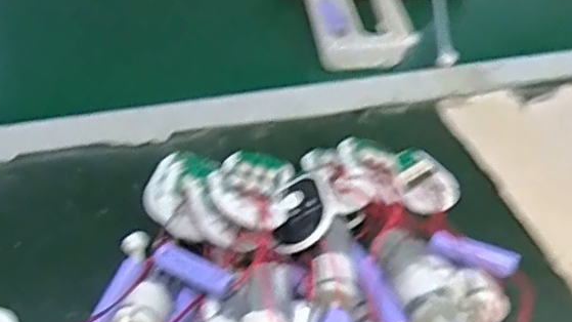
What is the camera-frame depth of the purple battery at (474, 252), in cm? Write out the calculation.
Edge pixels: (429, 239), (518, 269)
Physical span across the view ≈ 5.8 cm
Span in pixels = sqrt((518 - 429)^2 + (269 - 239)^2) = 94 px
Focal length ≈ 660 px
Distance from the camera = focal length * physical span / span in pixels = 660 * 5.8 / 94 = 40.7 cm
